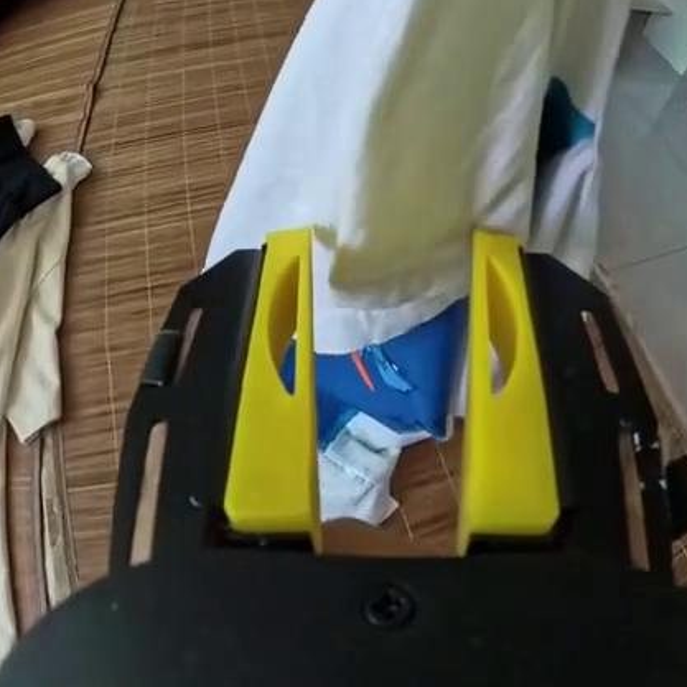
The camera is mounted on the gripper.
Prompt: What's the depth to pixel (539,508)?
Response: 0.066 meters

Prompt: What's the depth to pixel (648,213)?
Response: 1.481 meters

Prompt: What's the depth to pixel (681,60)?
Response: 1.847 meters

